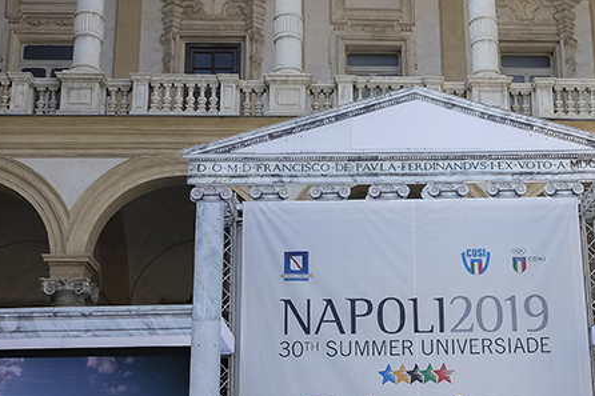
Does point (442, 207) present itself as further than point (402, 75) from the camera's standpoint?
No

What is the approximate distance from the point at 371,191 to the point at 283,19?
5.02m

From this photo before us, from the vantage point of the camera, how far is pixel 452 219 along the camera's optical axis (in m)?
10.3

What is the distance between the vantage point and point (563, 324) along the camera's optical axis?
9871mm

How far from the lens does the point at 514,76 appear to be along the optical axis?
57.8 ft

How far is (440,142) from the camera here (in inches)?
398

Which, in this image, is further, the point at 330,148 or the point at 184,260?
the point at 184,260

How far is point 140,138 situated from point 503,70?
25.1 ft

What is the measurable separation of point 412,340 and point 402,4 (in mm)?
9863

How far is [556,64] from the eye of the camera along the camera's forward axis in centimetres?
1803

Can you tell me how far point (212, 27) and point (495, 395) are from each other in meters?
10.5

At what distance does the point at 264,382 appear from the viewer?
9839 mm

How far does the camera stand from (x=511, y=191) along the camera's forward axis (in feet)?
33.7

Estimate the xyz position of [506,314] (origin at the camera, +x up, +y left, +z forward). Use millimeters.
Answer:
(-1168, -2101, 9874)

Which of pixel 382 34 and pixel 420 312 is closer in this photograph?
pixel 420 312

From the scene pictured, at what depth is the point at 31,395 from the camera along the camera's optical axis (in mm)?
10055

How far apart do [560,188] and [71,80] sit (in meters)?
7.18

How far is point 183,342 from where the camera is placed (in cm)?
1002

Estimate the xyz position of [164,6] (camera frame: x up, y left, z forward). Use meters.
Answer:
(3.41, 2.32, 18.35)

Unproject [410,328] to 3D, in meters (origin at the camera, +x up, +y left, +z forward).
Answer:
(-1.30, -1.12, 9.86)

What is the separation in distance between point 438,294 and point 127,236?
8655mm
